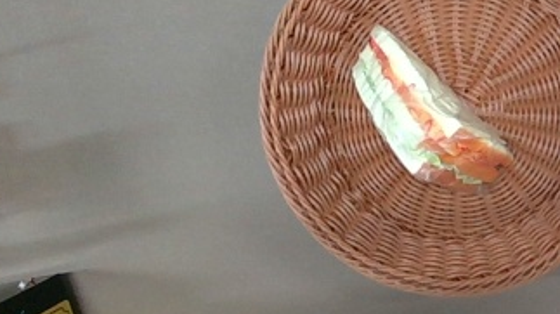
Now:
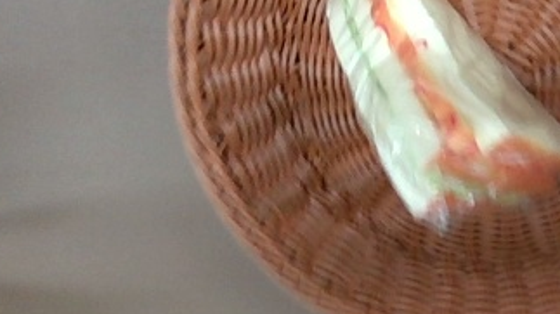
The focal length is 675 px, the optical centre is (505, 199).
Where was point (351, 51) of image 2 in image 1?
[369, 94]
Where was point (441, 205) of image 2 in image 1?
[427, 174]
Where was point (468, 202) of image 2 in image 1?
[443, 171]
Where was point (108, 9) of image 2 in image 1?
[211, 81]
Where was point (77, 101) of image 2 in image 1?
[186, 141]
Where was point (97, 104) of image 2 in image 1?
[200, 143]
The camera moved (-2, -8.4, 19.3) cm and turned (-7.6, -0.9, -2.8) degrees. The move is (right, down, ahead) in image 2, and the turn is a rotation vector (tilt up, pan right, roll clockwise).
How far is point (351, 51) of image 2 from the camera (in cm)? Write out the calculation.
Match in image 1: (369, 94)
Lens distortion: small
With the camera's turn undone = (369, 94) rotated by (7.6, 0.9, 2.8) degrees = (384, -6)
Parallax in y = -6 − 51 = -57 px
Pixels from centre = -6 − 199 = -205 px
Depth = (focal length × move down − pixels from centre × move ahead) ÷ parallax = (675 × (-8.4) − (-205) × 19.3) ÷ (-57) = (-5670 − (-3956.5)) ÷ (-57) = -1713.5 ÷ (-57) = 30.1 cm
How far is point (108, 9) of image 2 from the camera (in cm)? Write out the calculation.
Match in image 1: (211, 81)
Lens distortion: small
With the camera's turn undone = (211, 81) rotated by (7.6, 0.9, 2.8) degrees = (222, -27)
Parallax in x = 222 − 108 = 114 px
Pixels from centre = 222 − 505 = -283 px
Depth = (focal length × move right − pixels from centre × move ahead) ÷ parallax = (675 × (-2) − (-283) × 19.3) ÷ 114 = (-1350 − (-5461.9)) ÷ 114 = 4111.9 ÷ 114 = 36.1 cm
